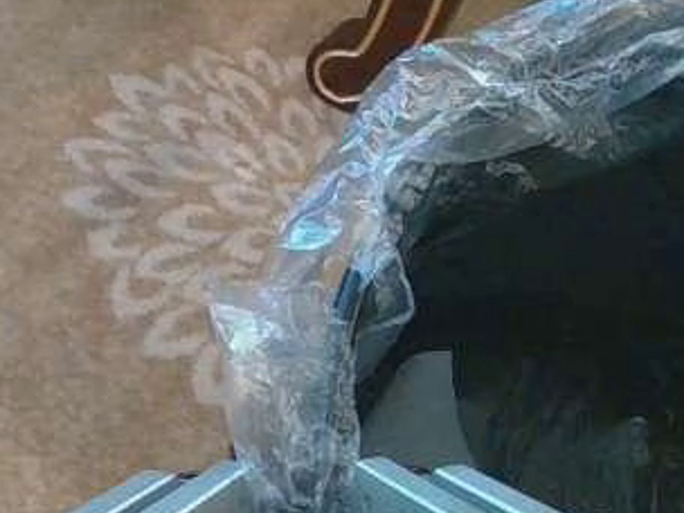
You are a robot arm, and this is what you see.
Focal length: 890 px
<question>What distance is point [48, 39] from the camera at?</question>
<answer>75.4 cm</answer>
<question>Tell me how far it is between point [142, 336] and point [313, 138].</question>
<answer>28.9 cm</answer>
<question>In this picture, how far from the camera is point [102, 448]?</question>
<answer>54.6 cm</answer>
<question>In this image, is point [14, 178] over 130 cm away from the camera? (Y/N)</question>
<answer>N</answer>
